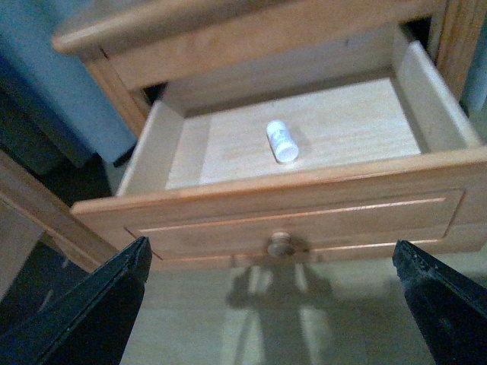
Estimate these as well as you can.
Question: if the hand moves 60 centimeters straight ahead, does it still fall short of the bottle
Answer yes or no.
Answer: no

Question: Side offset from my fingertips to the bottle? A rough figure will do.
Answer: right 4 centimeters

